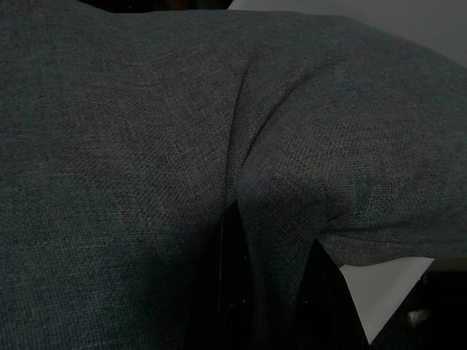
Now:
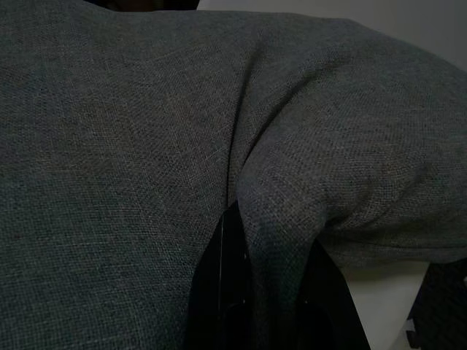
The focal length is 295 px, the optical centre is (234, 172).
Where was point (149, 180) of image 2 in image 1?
moved
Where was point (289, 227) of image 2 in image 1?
moved
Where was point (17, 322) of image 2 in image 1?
on the gripper
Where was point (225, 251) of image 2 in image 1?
on the gripper
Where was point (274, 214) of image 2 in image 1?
moved
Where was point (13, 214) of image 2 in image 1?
moved
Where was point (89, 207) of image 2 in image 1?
moved
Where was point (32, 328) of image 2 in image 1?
on the gripper
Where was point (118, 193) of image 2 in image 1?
moved
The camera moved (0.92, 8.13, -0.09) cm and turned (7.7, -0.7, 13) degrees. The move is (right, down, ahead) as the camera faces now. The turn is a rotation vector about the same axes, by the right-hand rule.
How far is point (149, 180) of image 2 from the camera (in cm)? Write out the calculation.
In image 1: it moved, so can't triangulate
Depth by eye ≈ 9.6 cm
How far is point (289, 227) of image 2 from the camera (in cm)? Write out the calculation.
In image 1: it moved, so can't triangulate
Depth by eye ≈ 6.7 cm
